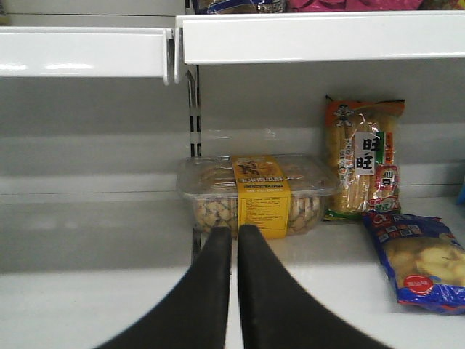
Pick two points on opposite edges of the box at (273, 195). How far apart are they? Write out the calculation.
Physical size ~ 19.9 cm
Opposite edges: (187, 199), (329, 194)
Size in pixels = sqrt((329 - 187)**2 + (199 - 194)**2) = 142 px
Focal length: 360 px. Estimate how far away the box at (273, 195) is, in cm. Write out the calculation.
Depth = focal length * physical size / size in pixels = 360 * 19.9 / 142 = 50.5 cm
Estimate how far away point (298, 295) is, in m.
0.076
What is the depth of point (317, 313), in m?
0.069
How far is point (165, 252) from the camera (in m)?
0.507
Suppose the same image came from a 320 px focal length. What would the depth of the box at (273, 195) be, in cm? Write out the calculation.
Depth = focal length * physical size / size in pixels = 320 * 19.9 / 142 = 44.8 cm
